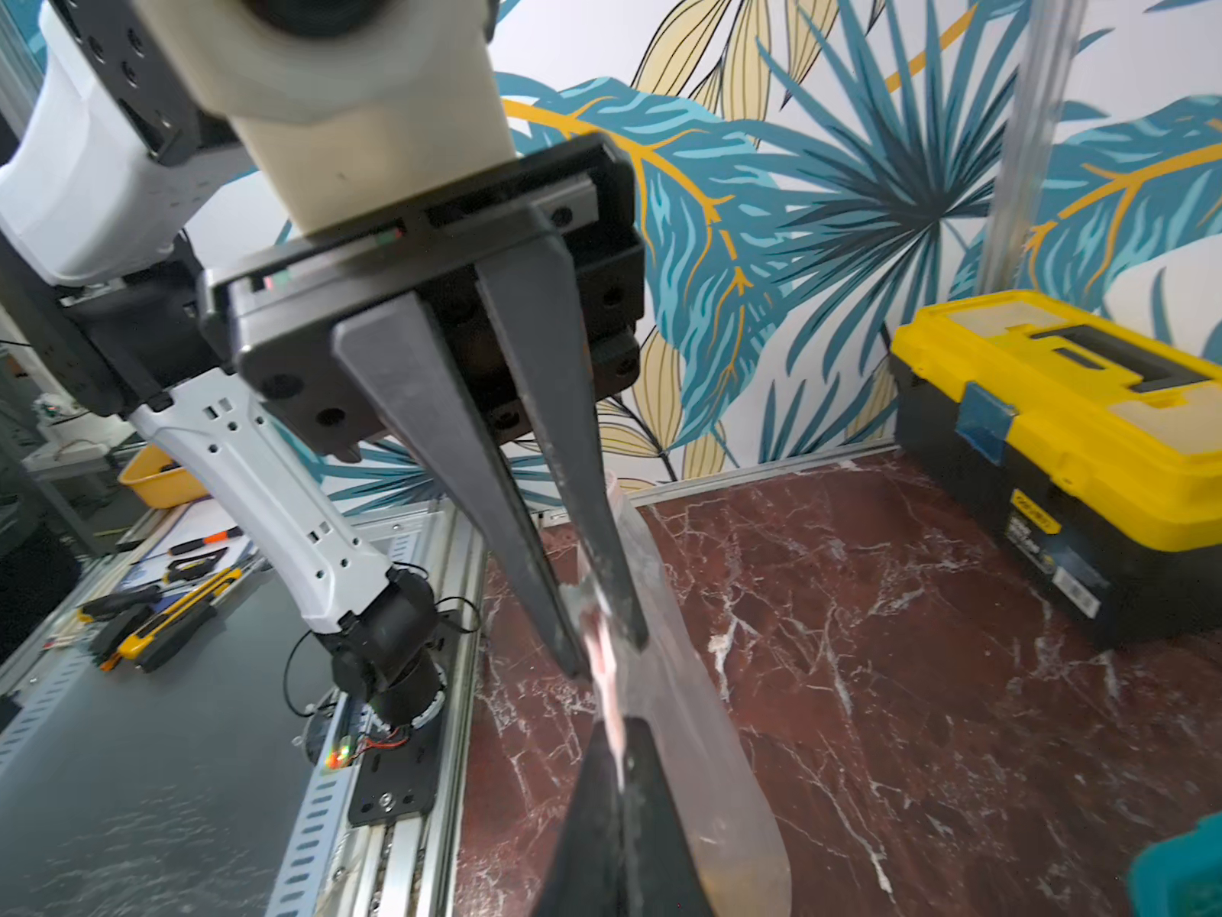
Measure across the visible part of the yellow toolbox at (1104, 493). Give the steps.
Real size ≈ 23.5 cm
Endpoints: (1063, 595), (1165, 344)
Size in the image = √((1165 − 1063)² + (595 − 344)²) = 271 px
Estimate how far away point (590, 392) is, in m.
0.105
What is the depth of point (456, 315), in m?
0.117
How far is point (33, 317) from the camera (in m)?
0.292
